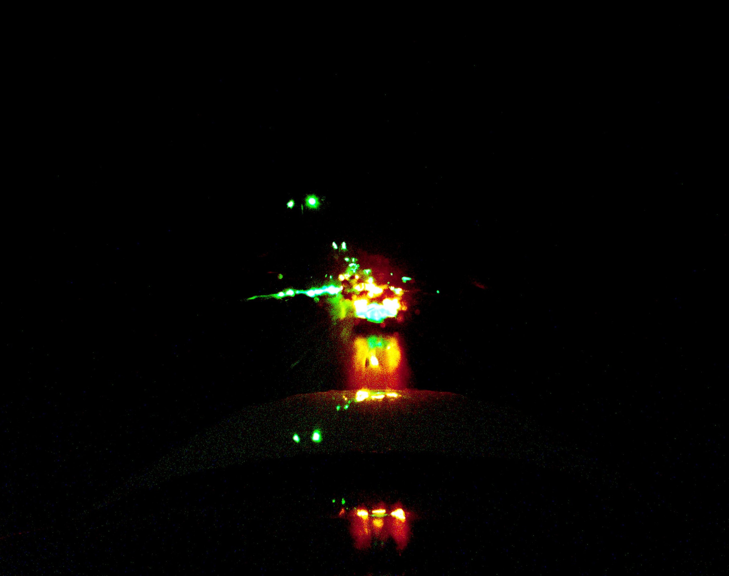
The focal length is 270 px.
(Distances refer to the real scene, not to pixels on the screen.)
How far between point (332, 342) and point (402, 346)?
192cm

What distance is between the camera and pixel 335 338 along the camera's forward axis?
788 centimetres

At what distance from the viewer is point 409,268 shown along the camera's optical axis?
54510 millimetres

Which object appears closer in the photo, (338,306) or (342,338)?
(342,338)

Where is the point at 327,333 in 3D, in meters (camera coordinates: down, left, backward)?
(1.54, 1.41, -9.07)

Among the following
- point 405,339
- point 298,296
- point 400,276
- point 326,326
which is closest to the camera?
point 405,339

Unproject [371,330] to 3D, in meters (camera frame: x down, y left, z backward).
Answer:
(1.51, -0.07, -9.36)

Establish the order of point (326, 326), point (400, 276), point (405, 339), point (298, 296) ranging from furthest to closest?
point (400, 276)
point (298, 296)
point (326, 326)
point (405, 339)

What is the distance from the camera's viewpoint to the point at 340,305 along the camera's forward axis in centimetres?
5760

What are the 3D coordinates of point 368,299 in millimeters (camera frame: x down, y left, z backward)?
(462, 50, -9939)

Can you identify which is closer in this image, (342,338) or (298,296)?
(342,338)

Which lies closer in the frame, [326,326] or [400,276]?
[326,326]

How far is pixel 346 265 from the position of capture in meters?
57.9

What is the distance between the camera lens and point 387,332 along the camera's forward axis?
9443mm

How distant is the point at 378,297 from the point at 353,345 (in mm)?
3262

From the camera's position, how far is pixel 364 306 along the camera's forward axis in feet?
32.5

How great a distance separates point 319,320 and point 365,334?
4.30m

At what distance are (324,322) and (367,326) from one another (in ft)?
7.67

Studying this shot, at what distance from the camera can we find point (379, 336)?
27.2 feet

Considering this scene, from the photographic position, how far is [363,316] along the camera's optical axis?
9.81 metres

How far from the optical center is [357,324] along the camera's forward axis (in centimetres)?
1000

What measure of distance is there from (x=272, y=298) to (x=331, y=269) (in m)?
39.4

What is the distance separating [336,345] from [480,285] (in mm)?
21928
